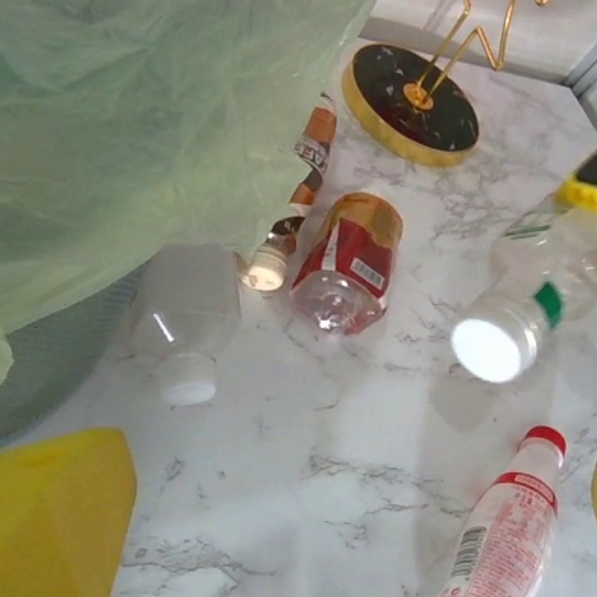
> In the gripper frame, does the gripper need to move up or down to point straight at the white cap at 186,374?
down
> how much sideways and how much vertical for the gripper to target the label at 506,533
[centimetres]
right: 8.2, down: 22.6
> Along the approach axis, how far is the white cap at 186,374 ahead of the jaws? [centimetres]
18.1
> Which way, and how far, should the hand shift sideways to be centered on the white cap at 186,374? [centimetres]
left: 9.6
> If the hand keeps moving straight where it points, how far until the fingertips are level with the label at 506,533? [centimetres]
15.9
